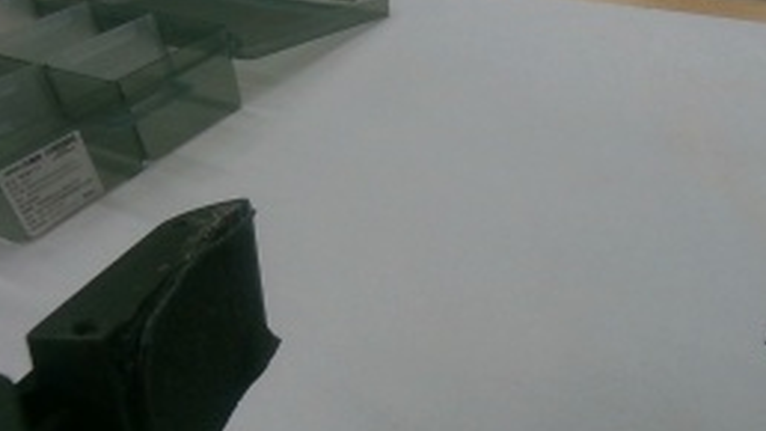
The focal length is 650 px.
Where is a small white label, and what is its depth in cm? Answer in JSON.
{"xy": [48, 182], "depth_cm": 24.5}
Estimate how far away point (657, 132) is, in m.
0.296
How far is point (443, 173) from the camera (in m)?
0.276
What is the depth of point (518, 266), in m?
0.228
